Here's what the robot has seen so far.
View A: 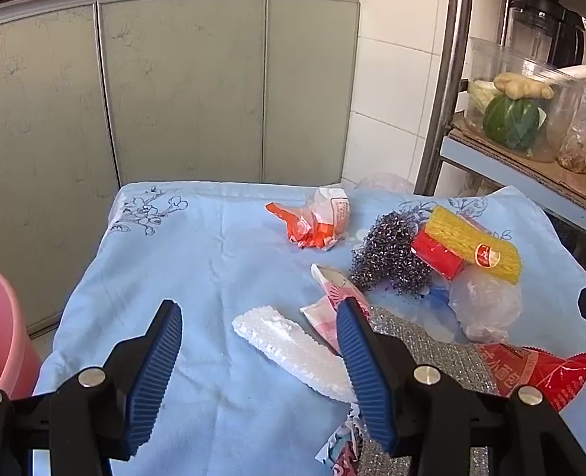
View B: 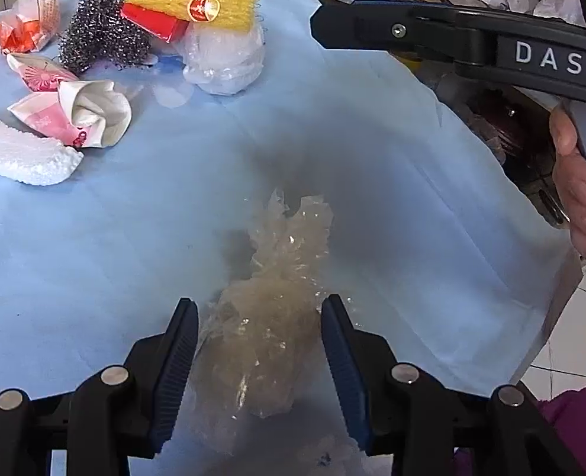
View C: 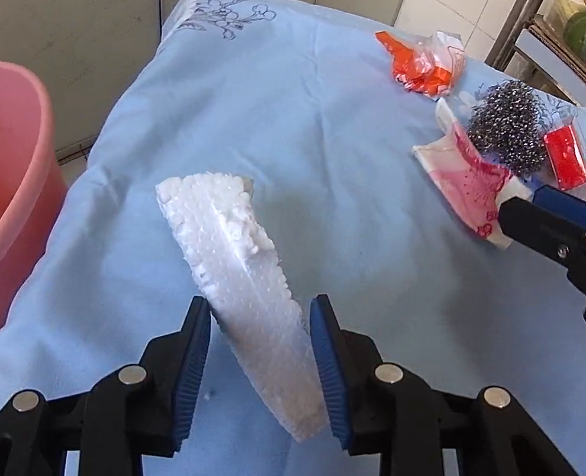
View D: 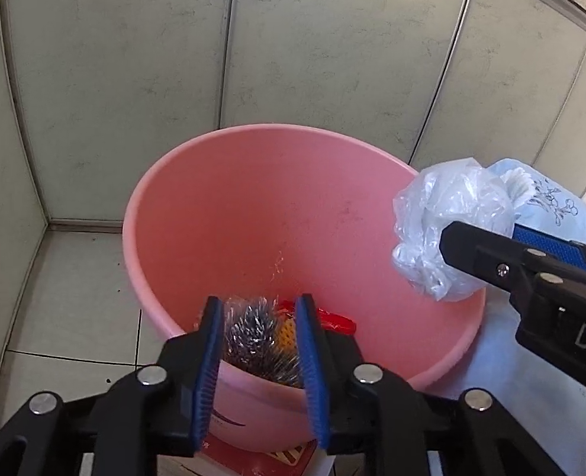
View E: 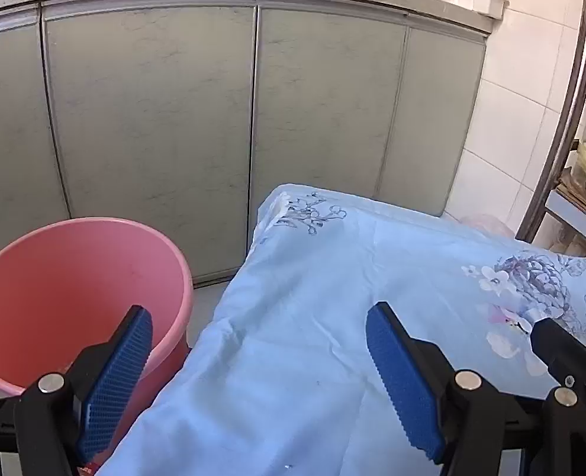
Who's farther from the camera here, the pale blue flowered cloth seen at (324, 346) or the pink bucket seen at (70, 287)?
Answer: the pink bucket
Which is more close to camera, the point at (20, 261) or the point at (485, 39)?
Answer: the point at (20, 261)
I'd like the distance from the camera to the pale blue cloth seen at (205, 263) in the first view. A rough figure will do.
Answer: 31 cm
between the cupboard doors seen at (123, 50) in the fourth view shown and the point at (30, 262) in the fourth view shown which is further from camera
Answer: the point at (30, 262) in the fourth view shown
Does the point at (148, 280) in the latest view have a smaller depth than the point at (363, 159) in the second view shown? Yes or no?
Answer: no
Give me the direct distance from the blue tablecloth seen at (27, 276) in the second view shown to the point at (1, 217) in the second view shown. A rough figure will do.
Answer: 4 cm
